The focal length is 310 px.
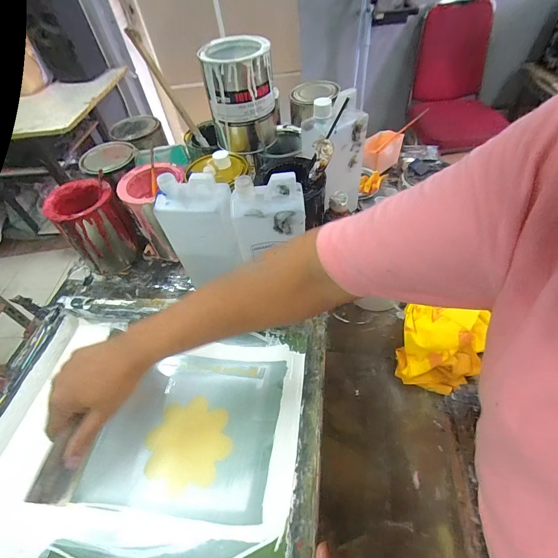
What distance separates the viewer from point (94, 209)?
512 mm

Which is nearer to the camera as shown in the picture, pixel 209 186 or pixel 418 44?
pixel 209 186

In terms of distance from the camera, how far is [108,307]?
509 millimetres

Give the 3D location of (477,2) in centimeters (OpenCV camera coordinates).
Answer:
(106.3, -147.9, 168.4)

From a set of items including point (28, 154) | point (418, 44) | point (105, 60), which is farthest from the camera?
point (418, 44)

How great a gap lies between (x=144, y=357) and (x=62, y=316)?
27.0cm

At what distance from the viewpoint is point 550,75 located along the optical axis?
1.51 meters

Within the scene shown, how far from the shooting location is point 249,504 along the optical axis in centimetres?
35.6

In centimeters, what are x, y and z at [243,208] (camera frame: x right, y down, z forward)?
(-4.4, -8.8, 38.9)

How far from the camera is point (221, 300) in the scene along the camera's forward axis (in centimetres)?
32.8

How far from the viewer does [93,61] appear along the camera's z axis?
1.52 meters

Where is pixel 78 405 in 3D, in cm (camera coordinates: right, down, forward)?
(-21.5, 13.6, 33.7)

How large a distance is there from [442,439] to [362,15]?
5.421ft

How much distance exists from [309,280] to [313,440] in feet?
0.61

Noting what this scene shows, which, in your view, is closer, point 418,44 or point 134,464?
point 134,464

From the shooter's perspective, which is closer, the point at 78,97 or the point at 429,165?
the point at 429,165

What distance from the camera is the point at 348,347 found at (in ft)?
1.56

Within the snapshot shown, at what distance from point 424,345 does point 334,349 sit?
125 millimetres

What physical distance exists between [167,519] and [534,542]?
0.35m

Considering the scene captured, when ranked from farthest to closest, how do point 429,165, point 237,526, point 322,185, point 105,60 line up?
point 105,60 > point 429,165 > point 322,185 > point 237,526

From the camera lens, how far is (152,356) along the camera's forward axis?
34.0 centimetres

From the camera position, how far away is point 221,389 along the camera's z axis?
44.0 centimetres

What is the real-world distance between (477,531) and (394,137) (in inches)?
27.70
